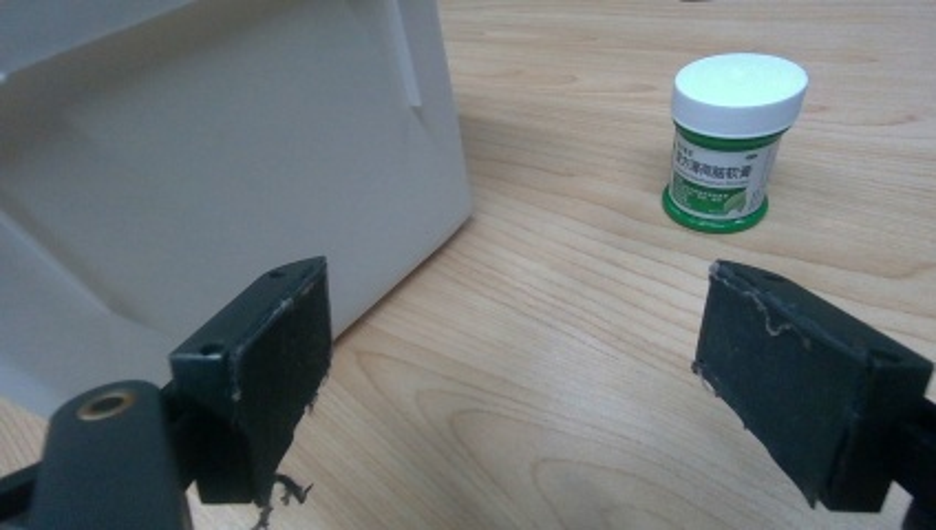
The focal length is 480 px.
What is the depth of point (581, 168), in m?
0.234
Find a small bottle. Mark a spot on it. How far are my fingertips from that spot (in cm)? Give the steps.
Where the fingertips would meet: at (505, 292), depth ~ 11.2 cm
Small bottle: at (738, 91), depth ~ 15.8 cm
Ahead = object depth - fingertip depth = 15.8 - 11.2 = 4.6 cm
Right of the fingertips ~ 8.1 cm
Down from the fingertips ~ -6.4 cm
Straight-line distance = sqrt(ahead**2 + right**2 + down**2) = sqrt(4.6**2 + 8.1**2 + (-6.4)**2) = 11.3 cm
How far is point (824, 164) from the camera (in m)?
0.206
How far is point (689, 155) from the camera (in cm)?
17.4
